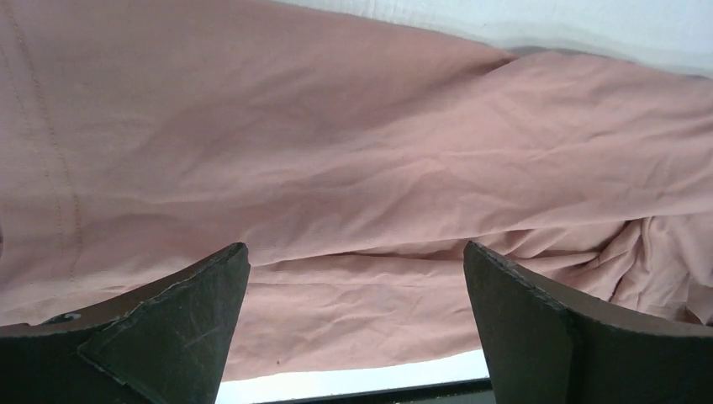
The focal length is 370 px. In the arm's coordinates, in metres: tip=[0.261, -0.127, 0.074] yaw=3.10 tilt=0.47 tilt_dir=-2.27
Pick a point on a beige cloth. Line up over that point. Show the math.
Beige cloth: pixel (350, 142)
Where the gripper would land: (324, 191)
Gap right in the picture ~ 0.014 m
Gap up in the picture ~ 0.027 m
Picture right, in the arm's axes = (cos(yaw), sin(yaw)) = (cos(3.10), sin(3.10)) = (-0.999, 0.042)
Picture up, in the arm's axes = (-sin(yaw), cos(yaw)) = (-0.042, -0.999)
Move = gap right * picture right + gap up * picture up = 0.014 * (-0.999, 0.042) + 0.027 * (-0.042, -0.999) = (-0.015, -0.026) m
Goal = tip + move = (0.261, -0.127) + (-0.015, -0.026) = (0.246, -0.153) m
Length of the move = sqrt((-0.015)**2 + (-0.026)**2) = 0.030 m
Already lined up (within 0.02 m)? 0.030 >= 0.02, so no
